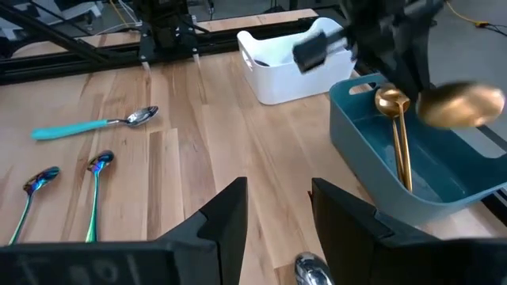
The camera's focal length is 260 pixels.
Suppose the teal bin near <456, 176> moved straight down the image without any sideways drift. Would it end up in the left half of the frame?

no

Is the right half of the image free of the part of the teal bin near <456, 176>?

no

